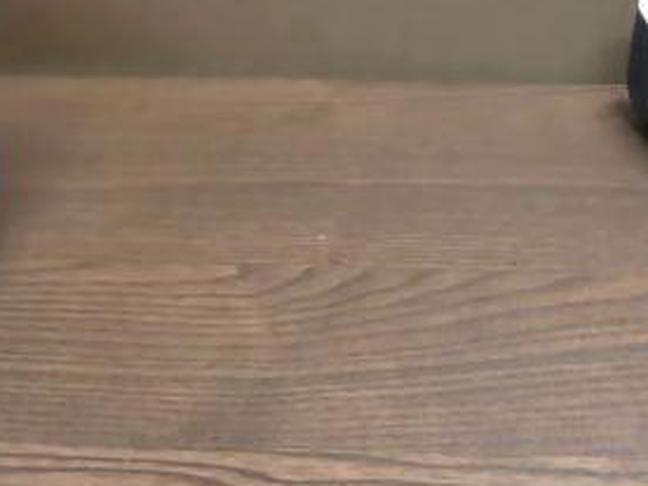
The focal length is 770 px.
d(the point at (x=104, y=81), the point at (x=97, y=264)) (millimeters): 253
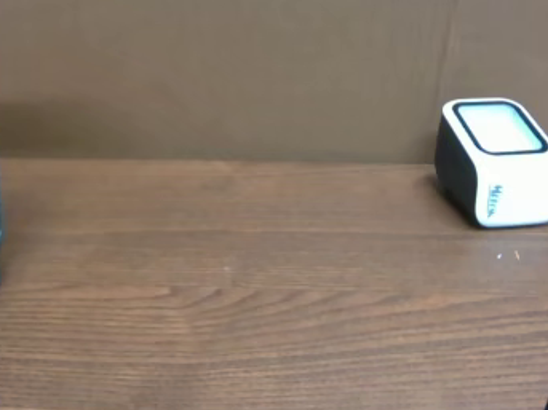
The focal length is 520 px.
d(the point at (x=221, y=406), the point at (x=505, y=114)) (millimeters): 394
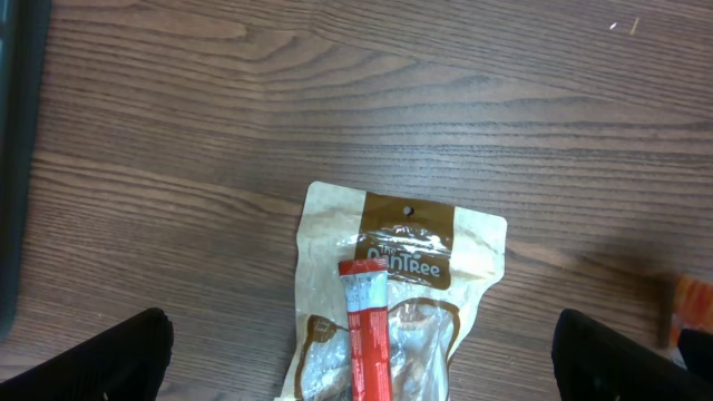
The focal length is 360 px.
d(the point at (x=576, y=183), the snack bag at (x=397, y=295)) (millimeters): 167
